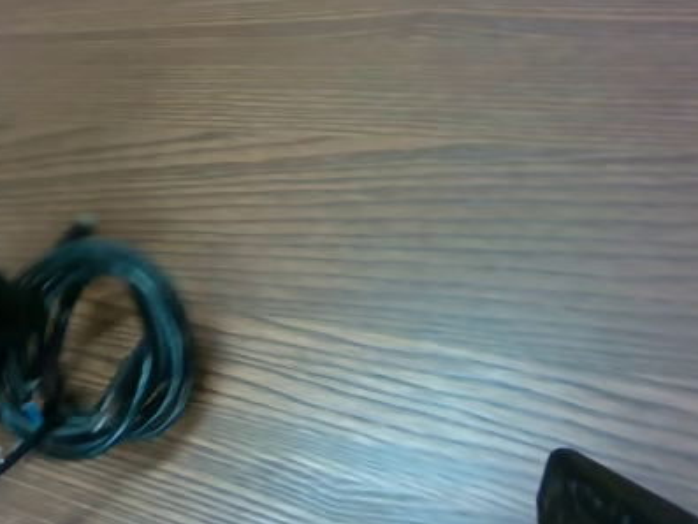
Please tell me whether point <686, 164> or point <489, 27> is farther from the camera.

Point <489, 27>

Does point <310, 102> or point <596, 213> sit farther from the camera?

Point <310, 102>

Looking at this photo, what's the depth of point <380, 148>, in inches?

About 13.6 inches

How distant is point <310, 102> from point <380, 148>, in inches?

About 2.4 inches

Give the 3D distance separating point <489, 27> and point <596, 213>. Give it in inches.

About 5.6 inches

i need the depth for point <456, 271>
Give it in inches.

About 12.1 inches

